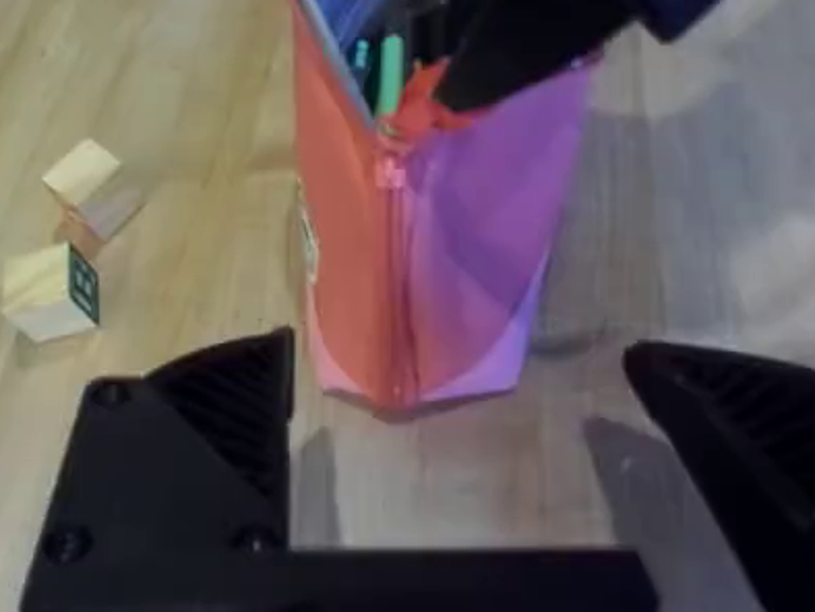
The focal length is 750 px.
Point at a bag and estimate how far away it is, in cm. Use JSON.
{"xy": [433, 182], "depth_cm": 22.9}
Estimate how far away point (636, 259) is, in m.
0.299
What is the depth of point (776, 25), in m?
0.344
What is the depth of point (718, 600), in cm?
23.3
